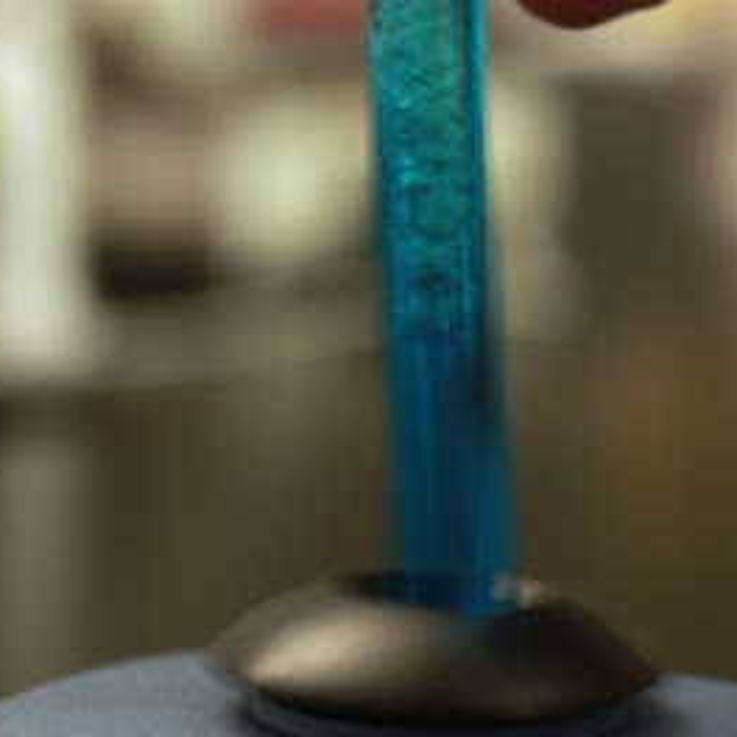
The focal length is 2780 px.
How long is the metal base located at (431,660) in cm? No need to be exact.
5 centimetres
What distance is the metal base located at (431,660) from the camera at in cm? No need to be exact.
30 centimetres
